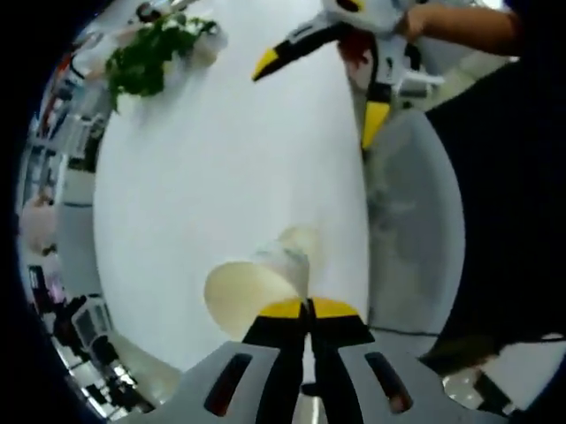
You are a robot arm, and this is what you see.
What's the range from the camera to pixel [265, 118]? ~0.391 metres
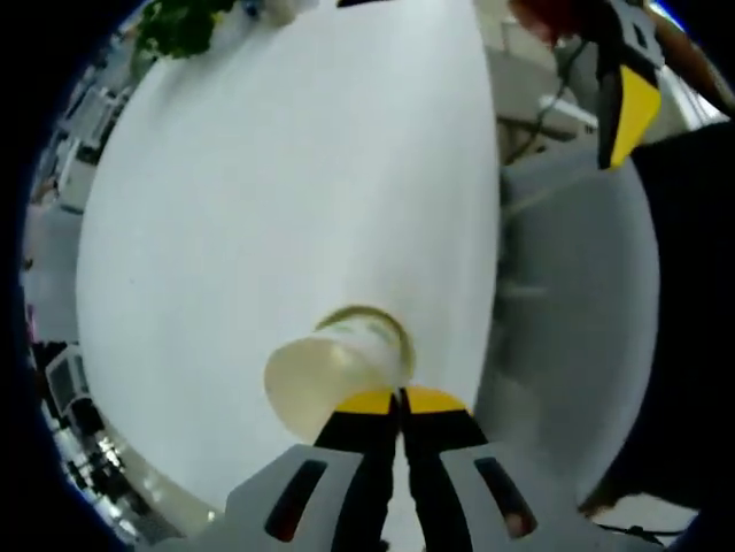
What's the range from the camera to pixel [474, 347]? ~0.257 metres
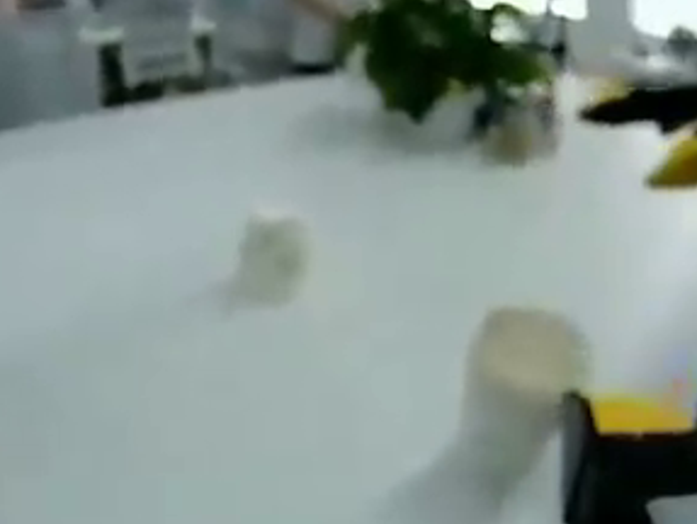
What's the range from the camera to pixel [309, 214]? ~0.646 metres
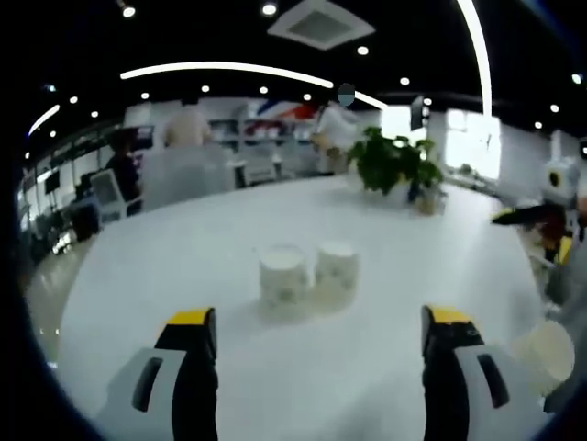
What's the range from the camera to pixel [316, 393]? ~0.136 metres
